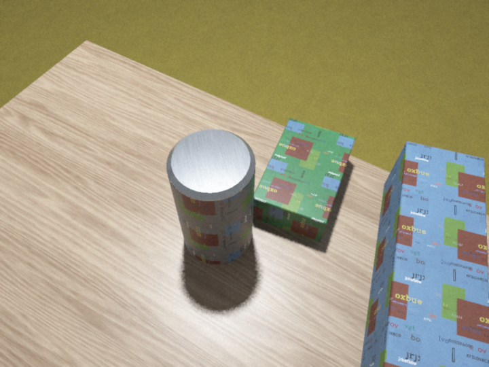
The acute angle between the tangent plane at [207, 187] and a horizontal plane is 0°.
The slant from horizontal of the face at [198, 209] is 90°.
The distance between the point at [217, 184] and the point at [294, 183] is 12.2 cm.
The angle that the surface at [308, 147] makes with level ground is 0°.
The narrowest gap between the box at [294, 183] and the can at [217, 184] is 0.5 cm.
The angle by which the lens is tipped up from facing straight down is 34°.
